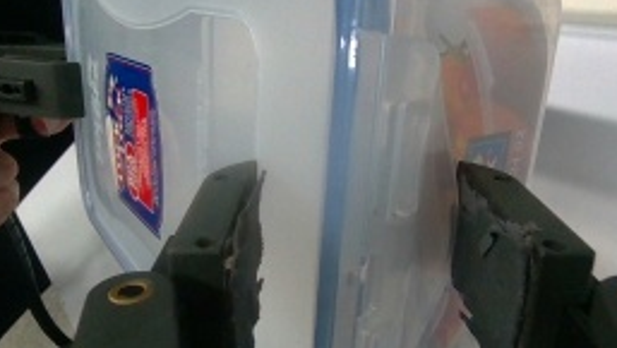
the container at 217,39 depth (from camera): 11.6 centimeters
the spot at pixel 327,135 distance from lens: 8.2 centimeters
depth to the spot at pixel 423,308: 10.9 centimeters
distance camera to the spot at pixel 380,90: 7.8 centimeters
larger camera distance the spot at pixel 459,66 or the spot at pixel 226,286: the spot at pixel 459,66
